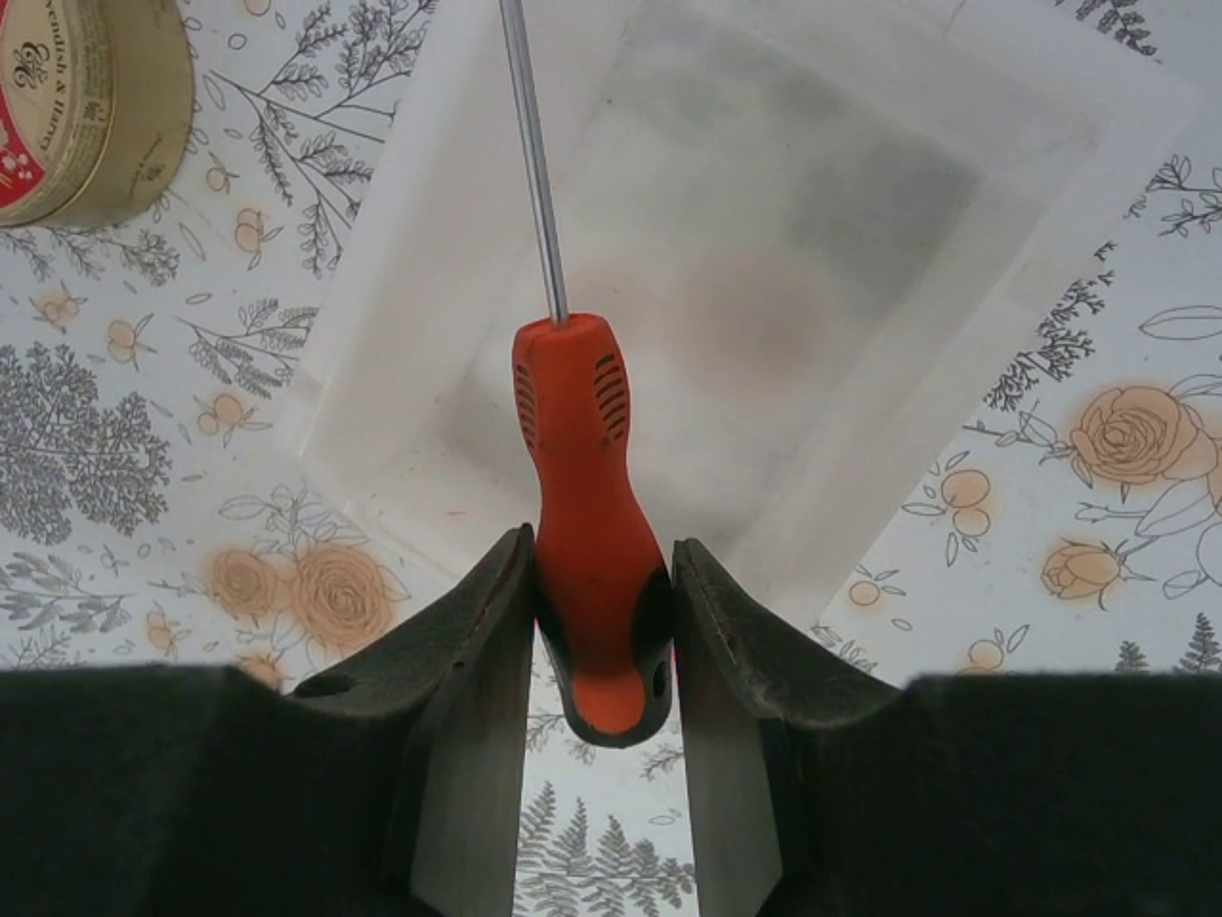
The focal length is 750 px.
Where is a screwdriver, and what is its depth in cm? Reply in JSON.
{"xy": [604, 581], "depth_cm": 12.9}
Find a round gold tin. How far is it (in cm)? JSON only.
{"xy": [96, 71], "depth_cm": 20.4}
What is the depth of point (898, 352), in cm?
20.4
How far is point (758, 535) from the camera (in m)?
0.228
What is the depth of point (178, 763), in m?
0.032
